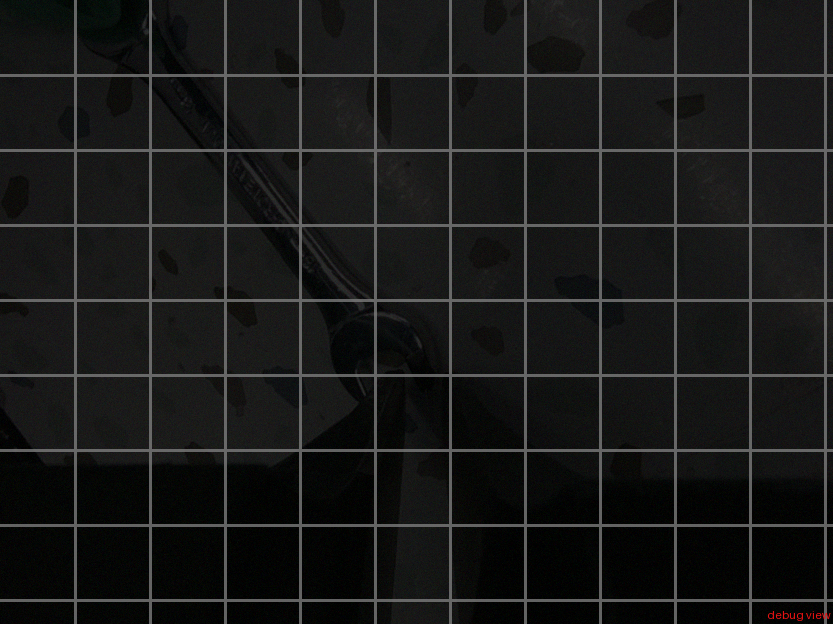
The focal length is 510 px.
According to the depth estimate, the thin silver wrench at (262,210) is 16.2 centimetres from the camera.
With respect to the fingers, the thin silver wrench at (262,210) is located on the left.
